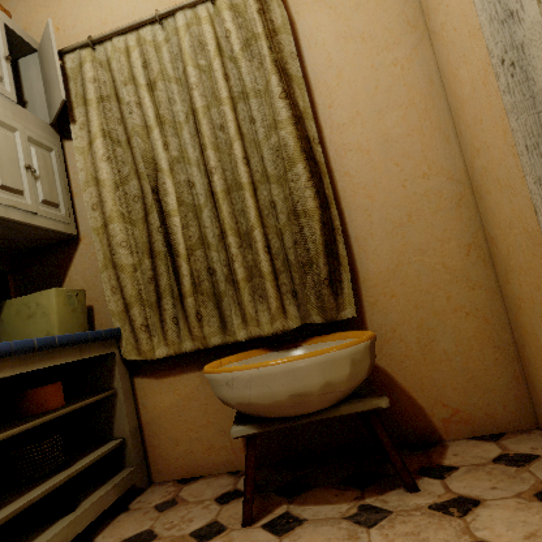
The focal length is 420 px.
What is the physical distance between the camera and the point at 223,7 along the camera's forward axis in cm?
209

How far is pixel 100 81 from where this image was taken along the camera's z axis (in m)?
2.19

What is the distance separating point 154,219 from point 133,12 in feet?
3.91

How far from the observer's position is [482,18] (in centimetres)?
137

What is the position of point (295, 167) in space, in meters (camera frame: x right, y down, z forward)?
(0.10, -0.48, 1.94)

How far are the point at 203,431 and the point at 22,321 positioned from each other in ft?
3.35

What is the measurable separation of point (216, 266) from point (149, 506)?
113 centimetres

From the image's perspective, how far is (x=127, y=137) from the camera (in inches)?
86.5

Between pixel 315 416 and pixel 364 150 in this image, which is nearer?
pixel 315 416

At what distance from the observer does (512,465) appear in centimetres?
155

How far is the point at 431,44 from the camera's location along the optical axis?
2.04m

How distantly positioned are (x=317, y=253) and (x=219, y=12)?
4.32ft

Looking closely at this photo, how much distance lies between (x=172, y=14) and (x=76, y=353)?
176cm

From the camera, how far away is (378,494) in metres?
1.52

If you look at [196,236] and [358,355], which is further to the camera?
[196,236]

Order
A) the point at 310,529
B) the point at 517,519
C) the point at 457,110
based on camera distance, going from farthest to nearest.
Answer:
the point at 457,110
the point at 310,529
the point at 517,519

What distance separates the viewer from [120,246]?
211cm

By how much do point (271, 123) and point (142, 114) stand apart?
2.21 feet

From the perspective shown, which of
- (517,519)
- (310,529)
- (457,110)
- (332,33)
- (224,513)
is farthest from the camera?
(332,33)

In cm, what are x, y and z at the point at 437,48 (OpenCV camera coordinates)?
(75, -102, 198)

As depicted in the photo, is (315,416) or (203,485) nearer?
(315,416)

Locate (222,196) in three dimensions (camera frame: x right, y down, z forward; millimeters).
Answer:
(-244, -363, 2026)

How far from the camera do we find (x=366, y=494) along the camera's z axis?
1537mm
